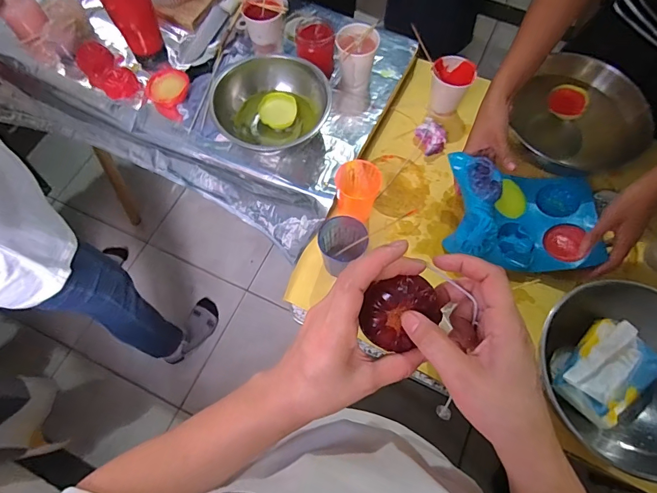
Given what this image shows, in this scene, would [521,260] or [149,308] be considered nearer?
[521,260]

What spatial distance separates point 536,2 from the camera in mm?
566

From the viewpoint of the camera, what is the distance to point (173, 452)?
307 millimetres

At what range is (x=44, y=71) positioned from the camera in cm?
74.2

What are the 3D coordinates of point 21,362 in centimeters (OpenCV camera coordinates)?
(-88.7, 33.6, 116.5)

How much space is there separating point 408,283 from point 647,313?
21.24 inches

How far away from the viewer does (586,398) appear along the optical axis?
52.1 centimetres

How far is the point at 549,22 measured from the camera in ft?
1.855

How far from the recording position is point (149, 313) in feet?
3.208

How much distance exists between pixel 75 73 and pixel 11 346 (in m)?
0.845

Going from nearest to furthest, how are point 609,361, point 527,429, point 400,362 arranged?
point 527,429, point 400,362, point 609,361

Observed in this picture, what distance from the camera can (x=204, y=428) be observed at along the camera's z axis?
1.032 ft

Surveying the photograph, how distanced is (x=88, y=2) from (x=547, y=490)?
3.374ft

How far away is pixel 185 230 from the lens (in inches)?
55.63

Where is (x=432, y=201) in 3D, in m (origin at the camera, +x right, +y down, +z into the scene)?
(0.179, -0.076, 0.692)

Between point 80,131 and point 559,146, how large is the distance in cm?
93.2

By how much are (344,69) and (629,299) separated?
59.4cm

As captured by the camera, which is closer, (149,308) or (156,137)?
(156,137)

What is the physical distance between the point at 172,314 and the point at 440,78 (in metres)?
1.049

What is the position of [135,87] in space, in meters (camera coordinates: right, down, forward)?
(-0.349, -0.287, 0.730)

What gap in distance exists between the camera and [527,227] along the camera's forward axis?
25.32 inches

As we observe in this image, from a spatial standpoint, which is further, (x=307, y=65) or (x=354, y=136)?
(x=354, y=136)

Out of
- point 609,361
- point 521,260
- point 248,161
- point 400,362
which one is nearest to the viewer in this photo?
point 400,362
